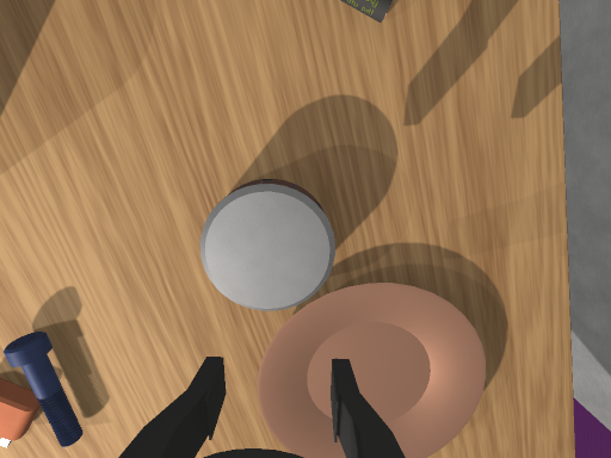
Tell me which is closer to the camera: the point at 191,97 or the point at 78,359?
the point at 191,97

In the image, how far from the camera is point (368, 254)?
237mm

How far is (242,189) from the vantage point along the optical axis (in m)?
0.188

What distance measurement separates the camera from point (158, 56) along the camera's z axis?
0.641ft

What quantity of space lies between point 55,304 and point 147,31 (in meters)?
0.204

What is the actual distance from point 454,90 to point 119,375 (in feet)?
1.075

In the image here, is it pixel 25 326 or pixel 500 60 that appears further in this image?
pixel 25 326

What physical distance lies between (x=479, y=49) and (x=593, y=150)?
48.6 cm

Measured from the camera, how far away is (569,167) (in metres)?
0.577

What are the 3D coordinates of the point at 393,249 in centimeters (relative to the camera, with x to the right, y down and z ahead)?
(6.6, 1.6, 23.6)

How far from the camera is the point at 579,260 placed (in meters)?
0.612

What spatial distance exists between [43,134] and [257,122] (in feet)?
0.452

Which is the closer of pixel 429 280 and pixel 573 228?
pixel 429 280

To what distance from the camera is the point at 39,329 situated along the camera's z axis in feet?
0.793

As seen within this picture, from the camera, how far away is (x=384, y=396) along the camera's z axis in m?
0.268

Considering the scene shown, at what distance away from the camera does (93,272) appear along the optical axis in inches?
9.10

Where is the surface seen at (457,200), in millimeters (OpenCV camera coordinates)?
(110, -20, 228)

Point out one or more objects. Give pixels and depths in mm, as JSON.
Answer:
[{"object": "can", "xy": [267, 245], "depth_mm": 194}, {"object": "bolt", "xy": [45, 384], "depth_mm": 234}, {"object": "charger", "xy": [16, 410], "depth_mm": 241}, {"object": "plate", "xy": [390, 364], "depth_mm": 259}]
